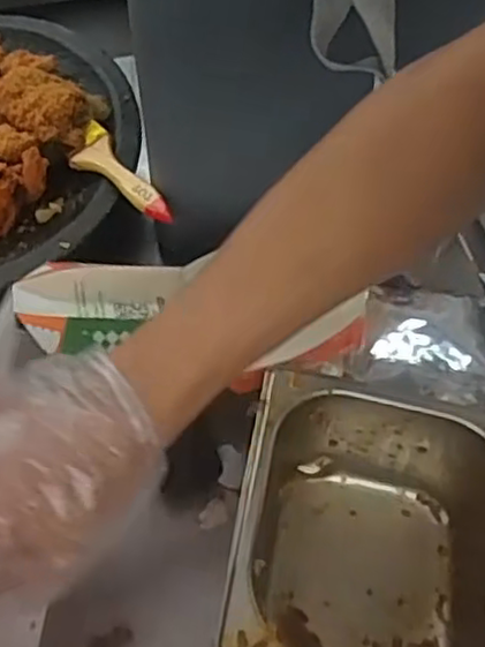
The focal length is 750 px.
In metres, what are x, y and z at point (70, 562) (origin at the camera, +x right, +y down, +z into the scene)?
(-0.080, 0.107, 0.353)

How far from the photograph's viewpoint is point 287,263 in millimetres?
354

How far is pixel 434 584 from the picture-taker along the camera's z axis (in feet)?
1.786

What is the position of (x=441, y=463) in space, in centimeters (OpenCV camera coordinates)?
(12.4, 8.5, 52.5)

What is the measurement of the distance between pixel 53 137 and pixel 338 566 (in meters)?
0.384

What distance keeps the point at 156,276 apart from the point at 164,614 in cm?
22.7

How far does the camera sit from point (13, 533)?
1.077 ft

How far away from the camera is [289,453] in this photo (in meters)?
0.562

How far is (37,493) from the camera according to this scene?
33.6cm

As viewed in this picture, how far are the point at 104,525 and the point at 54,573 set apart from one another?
31 millimetres

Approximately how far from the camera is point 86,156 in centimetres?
60.4

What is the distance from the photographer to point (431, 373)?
594mm

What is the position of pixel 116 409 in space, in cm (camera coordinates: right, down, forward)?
(-6.1, 4.0, 35.9)

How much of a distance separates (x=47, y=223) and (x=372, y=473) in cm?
31.3

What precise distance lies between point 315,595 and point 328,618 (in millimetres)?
15

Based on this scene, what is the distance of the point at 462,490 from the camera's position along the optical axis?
518 mm

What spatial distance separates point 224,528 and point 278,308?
23.7cm

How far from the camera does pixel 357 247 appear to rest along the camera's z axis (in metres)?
0.359
